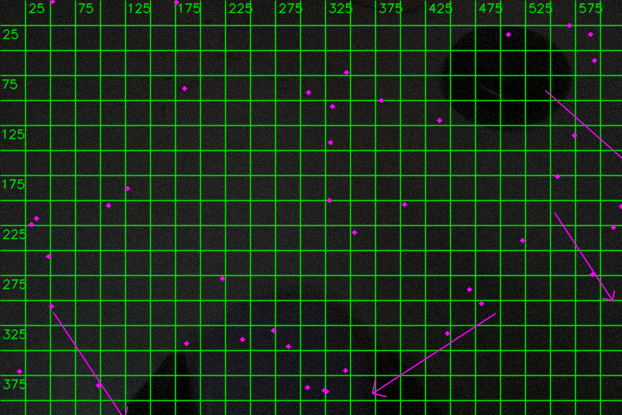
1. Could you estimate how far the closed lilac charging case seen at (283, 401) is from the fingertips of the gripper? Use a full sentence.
The gap between the jaw tips and the closed lilac charging case seen at (283, 401) is about 0.6 inches.
